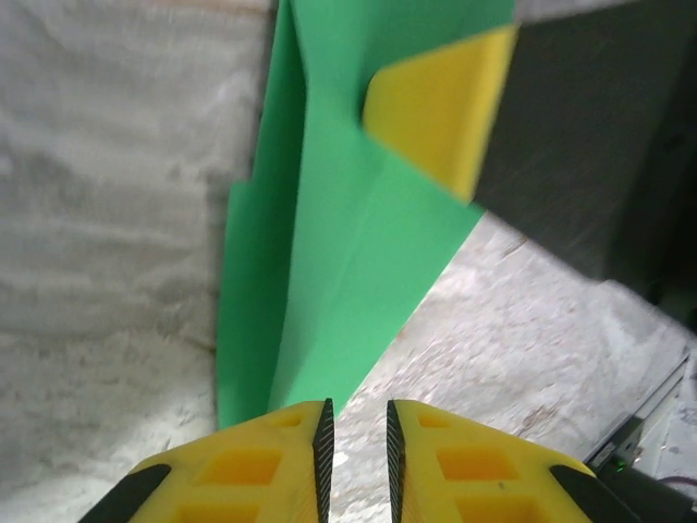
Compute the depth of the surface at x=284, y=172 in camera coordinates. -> 10.3 cm
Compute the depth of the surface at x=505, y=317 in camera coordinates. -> 19.8 cm
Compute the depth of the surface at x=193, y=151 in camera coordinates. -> 8.9 cm
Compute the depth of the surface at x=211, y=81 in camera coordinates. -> 8.8 cm
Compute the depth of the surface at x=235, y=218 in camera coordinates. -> 9.8 cm
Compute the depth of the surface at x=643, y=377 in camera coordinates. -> 42.3 cm
